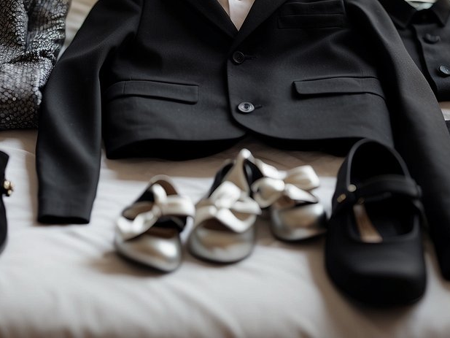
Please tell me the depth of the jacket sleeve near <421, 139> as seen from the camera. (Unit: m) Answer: Maybe 1.34 m.
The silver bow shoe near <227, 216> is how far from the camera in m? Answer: Somewhere near 1.24 m.
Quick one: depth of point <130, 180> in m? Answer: The camera is 1.35 m from point <130, 180>.
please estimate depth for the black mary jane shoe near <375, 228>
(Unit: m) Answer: It's 1.28 m away.
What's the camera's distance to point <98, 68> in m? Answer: I'd estimate 1.43 m.
